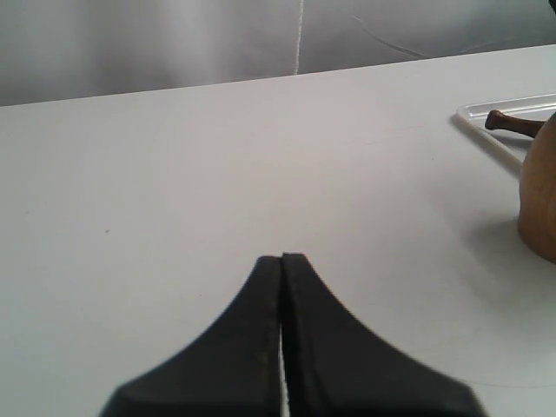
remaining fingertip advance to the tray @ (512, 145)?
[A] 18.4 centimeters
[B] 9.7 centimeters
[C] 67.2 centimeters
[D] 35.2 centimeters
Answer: [D] 35.2 centimeters
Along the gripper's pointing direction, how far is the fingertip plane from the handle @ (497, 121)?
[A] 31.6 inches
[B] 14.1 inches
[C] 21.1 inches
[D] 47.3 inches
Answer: [B] 14.1 inches
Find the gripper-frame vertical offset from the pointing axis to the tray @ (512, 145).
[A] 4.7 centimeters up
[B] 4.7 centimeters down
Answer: [B] 4.7 centimeters down
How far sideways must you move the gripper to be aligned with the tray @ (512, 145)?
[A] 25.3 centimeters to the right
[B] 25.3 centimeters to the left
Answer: [A] 25.3 centimeters to the right
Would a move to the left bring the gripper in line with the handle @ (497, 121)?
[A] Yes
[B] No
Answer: [B] No
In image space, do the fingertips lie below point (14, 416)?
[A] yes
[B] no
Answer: [B] no
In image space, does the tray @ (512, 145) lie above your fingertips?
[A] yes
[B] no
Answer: [A] yes
